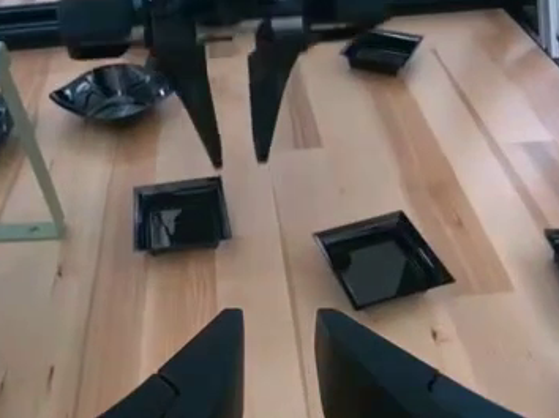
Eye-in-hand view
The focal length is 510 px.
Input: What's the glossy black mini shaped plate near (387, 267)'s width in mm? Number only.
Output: 60
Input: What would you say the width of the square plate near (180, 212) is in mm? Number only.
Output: 62
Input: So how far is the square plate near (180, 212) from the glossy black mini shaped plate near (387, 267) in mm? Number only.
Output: 141
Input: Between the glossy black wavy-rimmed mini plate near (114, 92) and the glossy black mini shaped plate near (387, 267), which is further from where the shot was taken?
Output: glossy black wavy-rimmed mini plate
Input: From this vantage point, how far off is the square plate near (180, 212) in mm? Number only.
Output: 352
